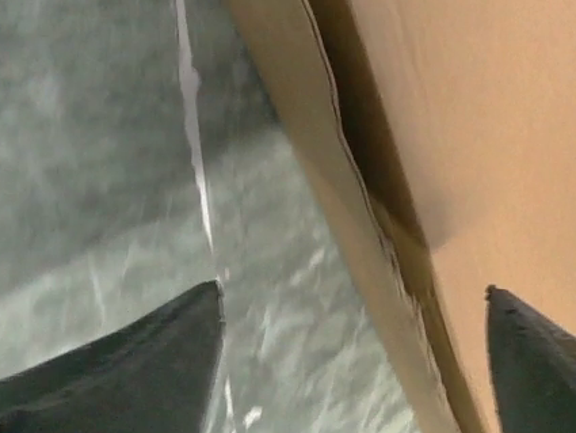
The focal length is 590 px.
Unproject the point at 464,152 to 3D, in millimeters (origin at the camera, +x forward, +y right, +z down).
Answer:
(156, 48, -18)

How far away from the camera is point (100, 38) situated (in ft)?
0.519

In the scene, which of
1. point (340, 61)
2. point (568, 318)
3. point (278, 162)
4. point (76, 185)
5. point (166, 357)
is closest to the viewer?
point (166, 357)

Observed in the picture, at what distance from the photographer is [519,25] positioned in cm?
15.3

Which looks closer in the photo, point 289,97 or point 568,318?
point 289,97

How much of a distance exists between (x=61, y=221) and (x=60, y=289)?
0.020 metres

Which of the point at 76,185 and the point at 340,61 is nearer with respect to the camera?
the point at 340,61

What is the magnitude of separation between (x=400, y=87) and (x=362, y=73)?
0.40 inches

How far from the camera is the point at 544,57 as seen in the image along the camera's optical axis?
0.535ft

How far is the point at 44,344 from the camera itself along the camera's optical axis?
0.174 m

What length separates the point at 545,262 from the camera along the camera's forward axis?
199 mm

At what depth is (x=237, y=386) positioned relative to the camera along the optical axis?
0.717ft

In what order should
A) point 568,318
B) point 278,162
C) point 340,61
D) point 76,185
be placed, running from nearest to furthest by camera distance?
point 340,61 → point 76,185 → point 278,162 → point 568,318

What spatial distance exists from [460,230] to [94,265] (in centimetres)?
10.5

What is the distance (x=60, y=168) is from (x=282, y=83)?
6.4 cm

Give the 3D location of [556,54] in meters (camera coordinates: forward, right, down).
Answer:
(0.166, 0.080, -0.049)

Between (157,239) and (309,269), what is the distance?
6.1 cm

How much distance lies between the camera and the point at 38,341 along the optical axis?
0.174m

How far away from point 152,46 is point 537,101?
0.111m

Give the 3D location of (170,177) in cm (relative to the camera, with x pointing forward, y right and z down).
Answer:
(18.0, -3.4, -1.2)

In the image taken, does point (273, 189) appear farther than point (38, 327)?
Yes

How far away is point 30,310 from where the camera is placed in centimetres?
17.0

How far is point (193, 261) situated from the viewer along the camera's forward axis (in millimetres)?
192
